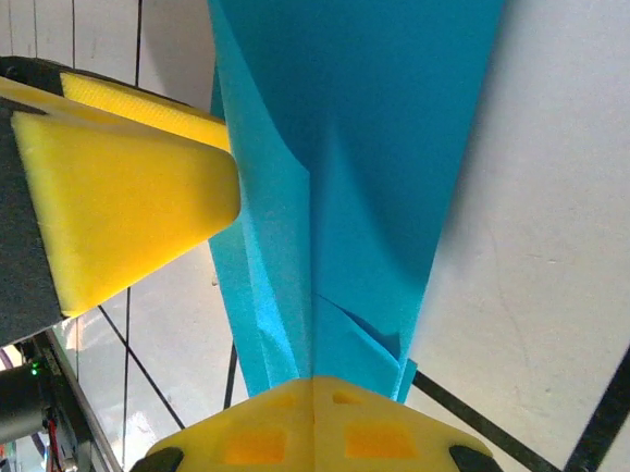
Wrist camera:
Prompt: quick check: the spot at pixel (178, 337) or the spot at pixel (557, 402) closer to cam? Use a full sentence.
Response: Weighing the spot at pixel (178, 337) against the spot at pixel (557, 402) for camera distance, the nearer is the spot at pixel (557, 402).

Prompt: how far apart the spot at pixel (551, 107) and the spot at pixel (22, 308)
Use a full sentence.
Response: In the real scene, the spot at pixel (551, 107) and the spot at pixel (22, 308) are separated by 9.4 centimeters, point to point.

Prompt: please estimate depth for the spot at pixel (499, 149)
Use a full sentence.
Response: The spot at pixel (499, 149) is at a depth of 7.8 centimeters.

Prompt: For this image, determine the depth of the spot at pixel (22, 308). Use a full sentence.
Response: The camera's distance to the spot at pixel (22, 308) comes out to 7.0 centimeters.

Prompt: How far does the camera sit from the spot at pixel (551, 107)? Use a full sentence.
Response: The z-distance from the camera to the spot at pixel (551, 107) is 7.1 centimeters.

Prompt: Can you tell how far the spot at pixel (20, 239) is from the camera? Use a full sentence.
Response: Relative to the camera, the spot at pixel (20, 239) sits at a depth of 6.6 centimeters.

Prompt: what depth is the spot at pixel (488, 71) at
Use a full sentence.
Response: The camera depth at the spot at pixel (488, 71) is 7.8 centimeters.

